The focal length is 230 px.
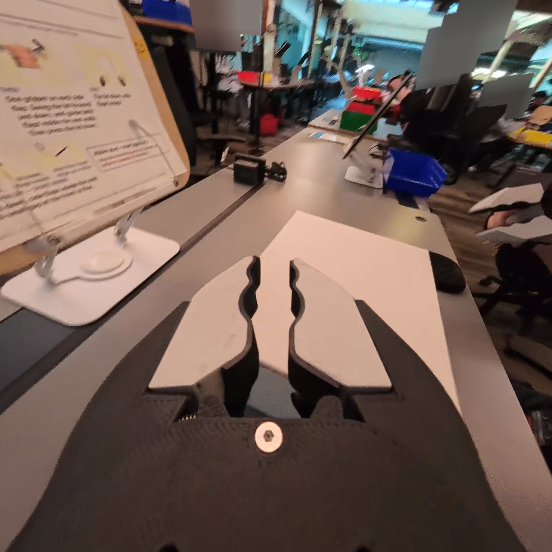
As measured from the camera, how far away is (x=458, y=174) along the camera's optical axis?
189.0cm

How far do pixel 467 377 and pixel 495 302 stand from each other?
2.400 ft

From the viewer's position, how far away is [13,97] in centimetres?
21.6

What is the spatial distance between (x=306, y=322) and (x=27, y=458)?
315 millimetres

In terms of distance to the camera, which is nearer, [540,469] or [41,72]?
[41,72]

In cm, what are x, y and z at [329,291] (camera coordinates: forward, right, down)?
(9.9, 2.3, 0.7)

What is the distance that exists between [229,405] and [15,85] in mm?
380

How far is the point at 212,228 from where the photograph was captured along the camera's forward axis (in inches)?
21.44

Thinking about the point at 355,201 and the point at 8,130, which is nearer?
the point at 8,130

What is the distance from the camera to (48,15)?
0.234m

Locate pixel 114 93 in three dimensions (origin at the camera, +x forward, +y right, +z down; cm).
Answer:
(29.6, -20.6, -23.2)

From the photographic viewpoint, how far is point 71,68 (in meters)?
0.254

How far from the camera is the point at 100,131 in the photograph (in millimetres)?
283

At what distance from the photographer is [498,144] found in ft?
11.244

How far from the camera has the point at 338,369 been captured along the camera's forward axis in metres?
0.068

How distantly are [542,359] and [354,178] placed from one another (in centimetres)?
85.7

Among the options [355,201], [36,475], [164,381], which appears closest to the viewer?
[164,381]
